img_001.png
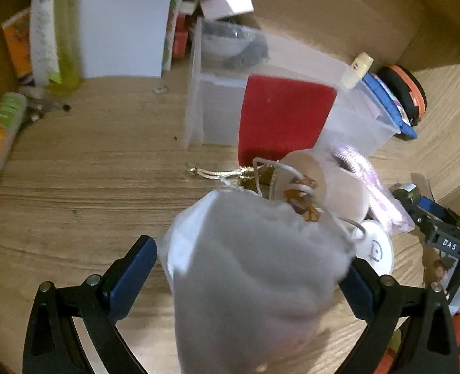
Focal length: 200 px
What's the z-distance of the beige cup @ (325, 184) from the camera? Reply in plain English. I'd estimate 11.1 cm.
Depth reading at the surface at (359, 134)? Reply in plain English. I'd estimate 18.8 cm.
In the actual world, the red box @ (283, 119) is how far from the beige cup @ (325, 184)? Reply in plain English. About 5.6 cm, straight-line.
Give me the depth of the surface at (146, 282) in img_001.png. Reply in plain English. I'd say 11.6 cm.
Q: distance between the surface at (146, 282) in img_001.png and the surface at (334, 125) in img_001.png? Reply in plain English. Roughly 20.9 cm in a straight line.
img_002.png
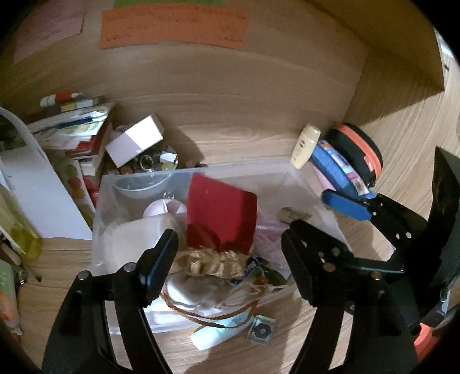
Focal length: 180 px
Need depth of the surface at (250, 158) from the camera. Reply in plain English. The surface at (250, 158) sits about 37.3 cm away.
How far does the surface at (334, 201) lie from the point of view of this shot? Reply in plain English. It's roughly 15.7 cm from the lens.
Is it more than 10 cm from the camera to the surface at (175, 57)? Yes.
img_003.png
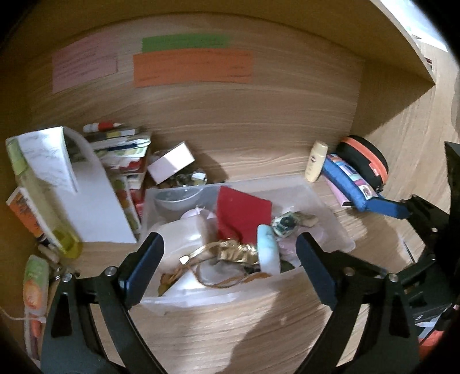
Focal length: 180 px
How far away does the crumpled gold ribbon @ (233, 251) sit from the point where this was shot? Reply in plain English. Close to 17.9 cm.
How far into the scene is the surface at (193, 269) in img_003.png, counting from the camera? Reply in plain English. Depth: 16.4 cm.
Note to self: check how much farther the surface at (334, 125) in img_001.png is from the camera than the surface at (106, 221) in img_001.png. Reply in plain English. The surface at (334, 125) in img_001.png sits 4.5 cm further back.
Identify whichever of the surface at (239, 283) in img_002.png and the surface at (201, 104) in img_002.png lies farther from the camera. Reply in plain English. That would be the surface at (201, 104) in img_002.png.
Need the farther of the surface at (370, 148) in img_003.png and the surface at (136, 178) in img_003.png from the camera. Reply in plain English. The surface at (370, 148) in img_003.png lies farther out.
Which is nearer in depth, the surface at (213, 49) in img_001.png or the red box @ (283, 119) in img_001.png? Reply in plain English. That would be the red box @ (283, 119) in img_001.png.
